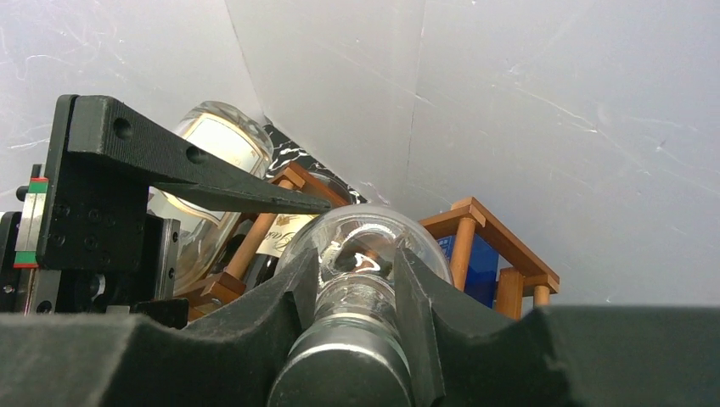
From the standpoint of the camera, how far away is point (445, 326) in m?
0.068

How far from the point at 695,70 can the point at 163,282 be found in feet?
1.047

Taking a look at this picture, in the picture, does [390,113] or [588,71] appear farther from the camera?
[390,113]

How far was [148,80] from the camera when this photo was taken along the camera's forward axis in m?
0.586

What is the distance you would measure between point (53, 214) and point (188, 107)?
0.601 meters

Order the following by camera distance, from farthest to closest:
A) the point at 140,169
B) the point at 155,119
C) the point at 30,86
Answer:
1. the point at 155,119
2. the point at 30,86
3. the point at 140,169

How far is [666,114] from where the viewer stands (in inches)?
9.00

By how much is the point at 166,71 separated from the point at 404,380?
663 millimetres

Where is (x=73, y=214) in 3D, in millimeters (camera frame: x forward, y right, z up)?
(128, -101, -3)

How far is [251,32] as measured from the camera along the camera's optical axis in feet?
1.950

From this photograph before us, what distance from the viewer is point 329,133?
583 mm

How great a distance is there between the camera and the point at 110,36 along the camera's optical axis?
1.705 ft

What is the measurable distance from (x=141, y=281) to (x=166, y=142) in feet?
0.279

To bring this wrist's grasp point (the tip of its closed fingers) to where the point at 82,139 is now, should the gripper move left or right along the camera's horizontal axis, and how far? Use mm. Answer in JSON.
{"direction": "left", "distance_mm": 94}

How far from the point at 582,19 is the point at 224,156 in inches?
10.81

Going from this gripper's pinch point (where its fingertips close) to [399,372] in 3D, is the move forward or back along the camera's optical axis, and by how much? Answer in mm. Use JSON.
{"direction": "back", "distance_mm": 69}

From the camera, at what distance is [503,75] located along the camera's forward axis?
29.5 cm

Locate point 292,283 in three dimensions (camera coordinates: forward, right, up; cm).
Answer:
(10.2, -1.9, -2.1)

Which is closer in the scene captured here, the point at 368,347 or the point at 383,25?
the point at 368,347

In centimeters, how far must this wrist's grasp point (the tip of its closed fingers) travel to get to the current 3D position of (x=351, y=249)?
1.3

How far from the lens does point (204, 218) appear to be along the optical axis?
28.1 centimetres

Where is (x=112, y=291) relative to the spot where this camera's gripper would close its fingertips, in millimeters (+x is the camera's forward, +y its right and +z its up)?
(15, -110, -19)

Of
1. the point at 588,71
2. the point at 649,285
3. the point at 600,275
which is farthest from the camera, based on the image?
the point at 600,275

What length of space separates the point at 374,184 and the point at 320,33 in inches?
8.61

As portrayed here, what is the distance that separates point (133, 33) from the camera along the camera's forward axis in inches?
21.08

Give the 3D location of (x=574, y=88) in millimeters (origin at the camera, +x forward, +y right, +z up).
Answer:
(260, 152, 85)
